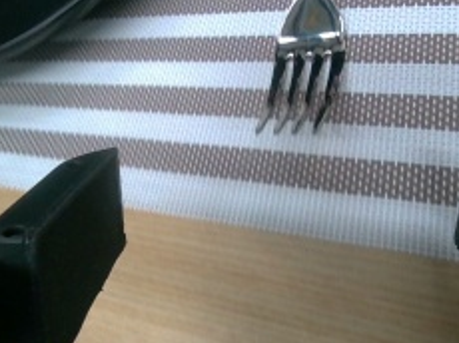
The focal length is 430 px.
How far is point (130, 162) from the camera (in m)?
0.159
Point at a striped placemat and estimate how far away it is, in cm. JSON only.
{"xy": [142, 82], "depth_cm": 17.2}
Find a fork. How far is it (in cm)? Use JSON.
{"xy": [310, 48], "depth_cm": 14.6}
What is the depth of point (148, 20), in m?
0.184
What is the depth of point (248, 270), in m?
0.129
